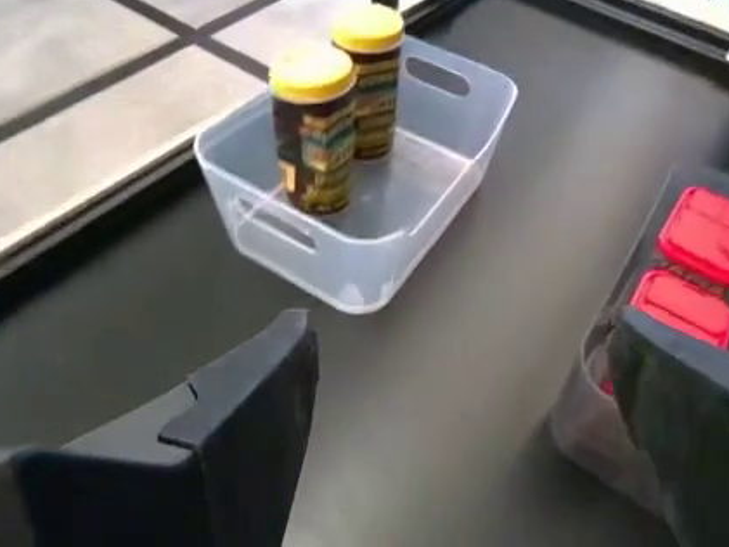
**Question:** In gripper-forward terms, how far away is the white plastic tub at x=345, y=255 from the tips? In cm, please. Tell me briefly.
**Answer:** Close to 18.7 centimetres.

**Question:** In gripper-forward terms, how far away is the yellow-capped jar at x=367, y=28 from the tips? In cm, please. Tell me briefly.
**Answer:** Close to 30.3 centimetres.

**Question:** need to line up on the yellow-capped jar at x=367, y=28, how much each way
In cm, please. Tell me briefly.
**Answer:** The move is 4.0 centimetres left and 6.2 centimetres up.

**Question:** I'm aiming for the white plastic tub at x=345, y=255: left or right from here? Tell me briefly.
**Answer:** Left, that's it.

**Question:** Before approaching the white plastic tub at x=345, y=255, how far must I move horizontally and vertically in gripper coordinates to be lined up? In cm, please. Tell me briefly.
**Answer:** You'd move 4.6 centimetres left and 5.5 centimetres down.

